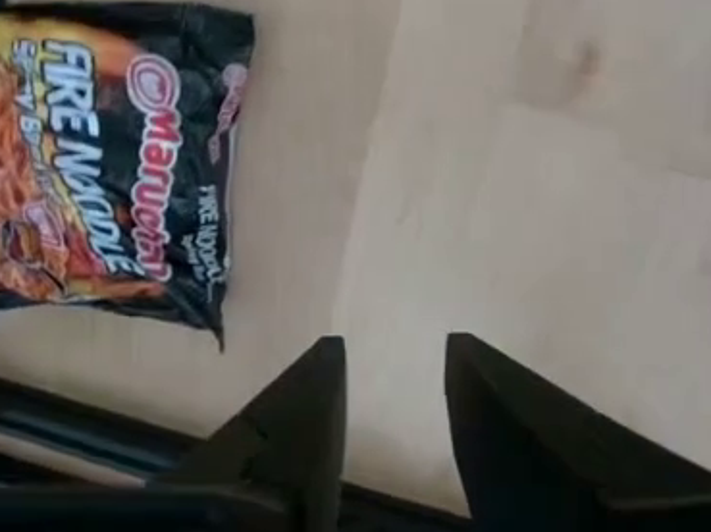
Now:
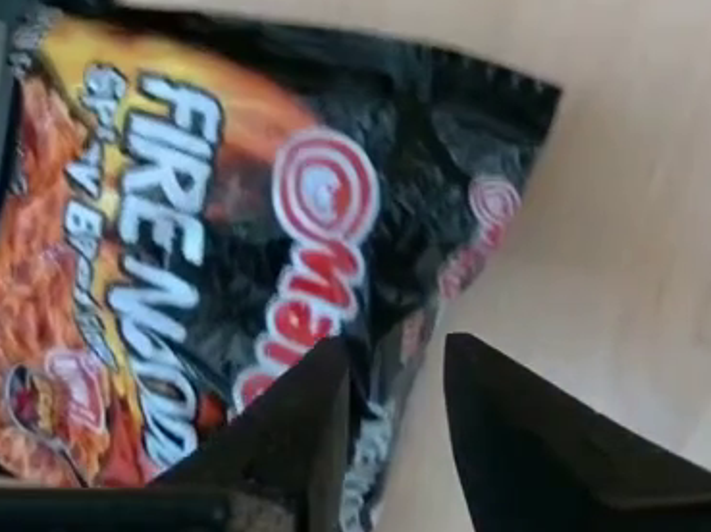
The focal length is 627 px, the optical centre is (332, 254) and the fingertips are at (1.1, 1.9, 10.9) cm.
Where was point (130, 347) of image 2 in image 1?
[70, 188]
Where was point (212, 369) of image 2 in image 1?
[118, 188]
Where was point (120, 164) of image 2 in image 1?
[43, 91]
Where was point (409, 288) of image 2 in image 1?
[204, 123]
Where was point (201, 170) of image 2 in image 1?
[88, 86]
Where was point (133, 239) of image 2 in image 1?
[60, 129]
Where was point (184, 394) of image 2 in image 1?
[105, 208]
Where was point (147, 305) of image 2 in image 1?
[76, 162]
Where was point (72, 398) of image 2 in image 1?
[41, 233]
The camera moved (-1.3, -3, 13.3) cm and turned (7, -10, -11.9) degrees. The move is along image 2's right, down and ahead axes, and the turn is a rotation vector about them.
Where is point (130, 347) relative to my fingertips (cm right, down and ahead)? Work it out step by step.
Same point in image 1: (70, 188)
Lens distortion: small
With the camera's turn undone = (70, 188) rotated by (-7, 10, 11.9) degrees = (202, 228)
Shift in y = 228 - 347 = -119 px
Pixels from centre = 228 - 254 = -26 px
Depth = (focal length × move down - pixels from centre × move ahead) / shift = (627 × (-3) - (-26) × 13.3) / (-119) = (-1881 - (-345.8)) / (-119) = -1535.2 / (-119) = 12.9 cm
Right of the camera = (x - centre x) × depth / focal length = (130 - 332) × 12.9 / 627 = -4.2 cm
Down from the camera = (y - centre y) × depth / focal length = (347 - 254) × 12.9 / 627 = 1.9 cm
Offset = (right, down, depth) - fingertips = (-4.2, 1.9, 12.9) - (1.1, 1.9, 10.9) = (-5.3, 0.0, 2.0) cm
Is that point where the fingertips would close? no
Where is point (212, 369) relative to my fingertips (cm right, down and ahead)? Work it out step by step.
Same point in image 1: (118, 188)
Lens distortion: small
With the camera's turn undone = (118, 188) rotated by (-7, 10, 11.9) degrees = (244, 236)
Shift in y = 236 - 369 = -133 px
Pixels from centre = 236 - 254 = -18 px
Depth = (focal length × move down - pixels from centre × move ahead) / shift = (627 × (-3) - (-18) × 13.3) / (-133) = (-1881 - (-239.4)) / (-133) = -1641.6 / (-133) = 12.3 cm
Right of the camera = (x - centre x) × depth / focal length = (212 - 332) × 12.3 / 627 = -2.4 cm
Down from the camera = (y - centre y) × depth / focal length = (369 - 254) × 12.3 / 627 = 2.3 cm
Offset = (right, down, depth) - fingertips = (-2.4, 2.3, 12.3) - (1.1, 1.9, 10.9) = (-3.5, 0.4, 1.4) cm
Is that point where the fingertips would close? maybe
